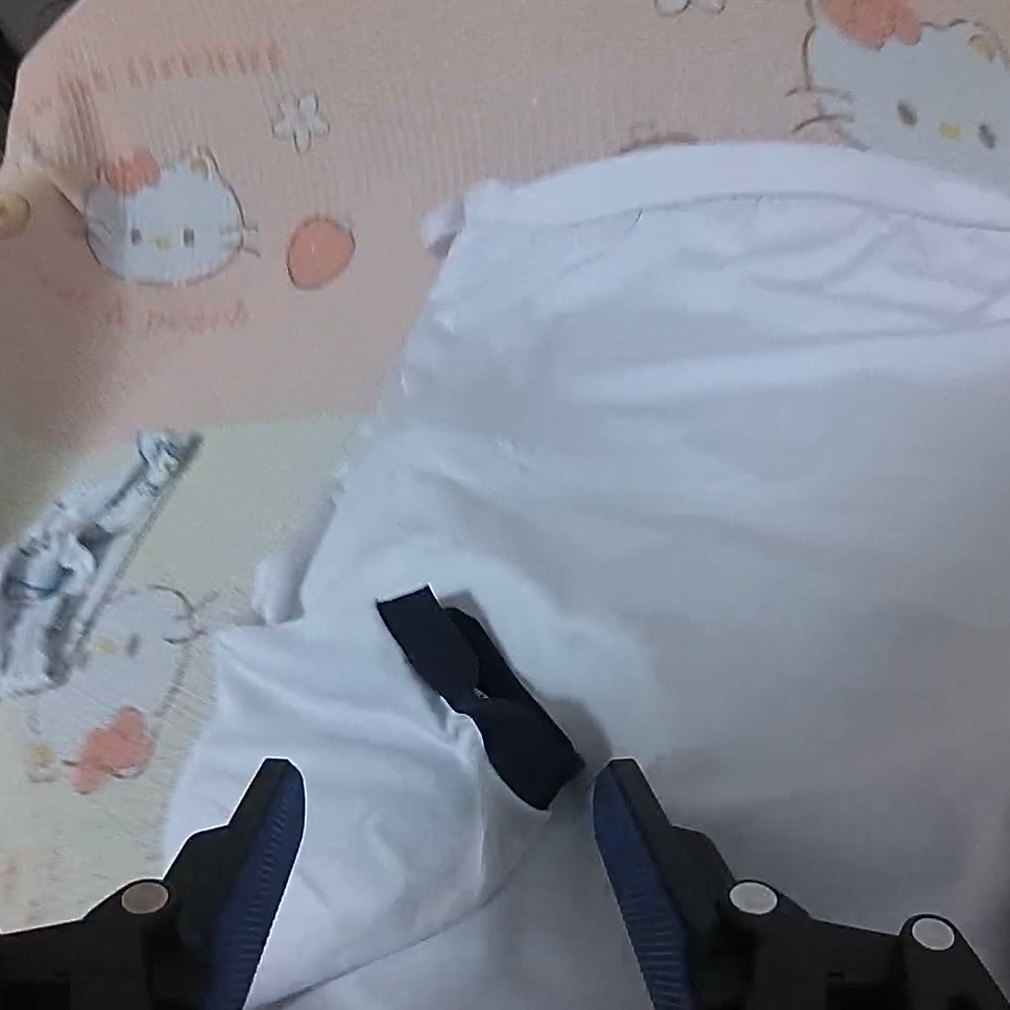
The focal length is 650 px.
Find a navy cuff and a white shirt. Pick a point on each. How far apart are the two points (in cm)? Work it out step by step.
Navy cuff: pixel (487, 702), depth ~ 16.8 cm
White shirt: pixel (768, 504), depth ~ 18.2 cm
Difference across the image ~ 10.6 cm
Depth difference = 18.2 - 16.8 = 1.4 cm
Total distance = sqrt(difference across the image**2 + depth difference**2) = sqrt(10.6**2 + 1.4**2) = 10.7 cm
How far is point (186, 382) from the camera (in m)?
0.44
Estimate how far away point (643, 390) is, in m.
0.23
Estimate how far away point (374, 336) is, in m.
0.36
